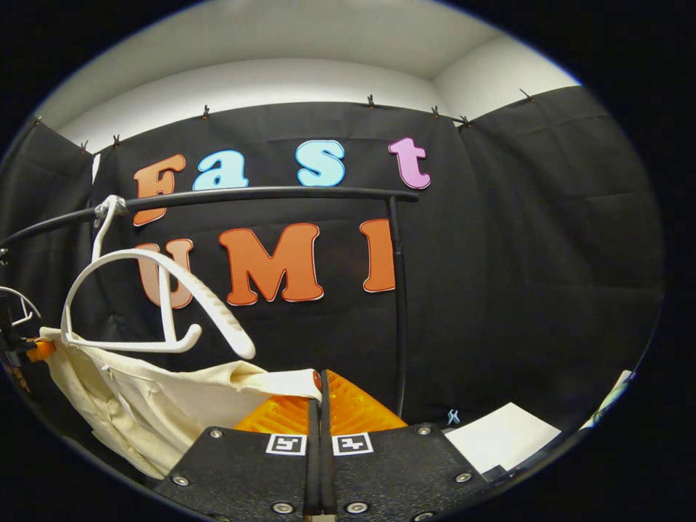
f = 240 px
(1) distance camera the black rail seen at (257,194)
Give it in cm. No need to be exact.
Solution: It's 28 cm away.
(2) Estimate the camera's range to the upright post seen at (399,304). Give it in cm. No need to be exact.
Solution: The camera is 40 cm from the upright post seen at (399,304).
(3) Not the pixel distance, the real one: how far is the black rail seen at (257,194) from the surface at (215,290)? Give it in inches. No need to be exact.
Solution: Roughly 28 in.
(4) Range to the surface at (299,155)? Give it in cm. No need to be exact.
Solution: Maybe 87 cm.
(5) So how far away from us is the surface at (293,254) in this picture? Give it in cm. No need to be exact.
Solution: Roughly 88 cm.
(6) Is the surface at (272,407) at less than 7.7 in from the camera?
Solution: yes
